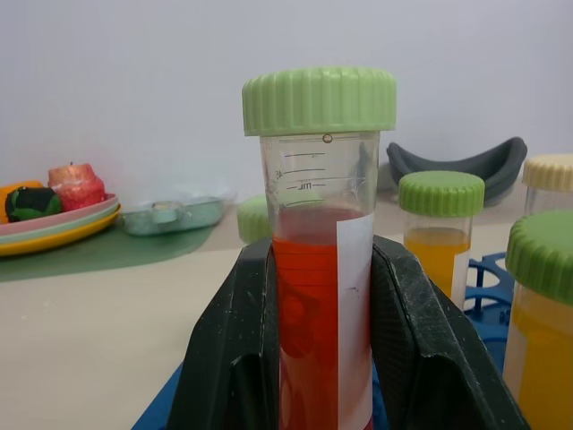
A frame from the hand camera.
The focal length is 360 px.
measured depth of the red tube at column 314, row 269: 79 mm
measured depth of pixel column 421, row 295: 66 mm
measured depth of pixel column 269, row 381: 60 mm
measured depth of pixel column 58, row 184: 522 mm
measured depth of pixel column 298, row 400: 89 mm
measured depth of pixel column 354, row 365: 85 mm
pixel column 81, row 160 range from camera: 577 mm
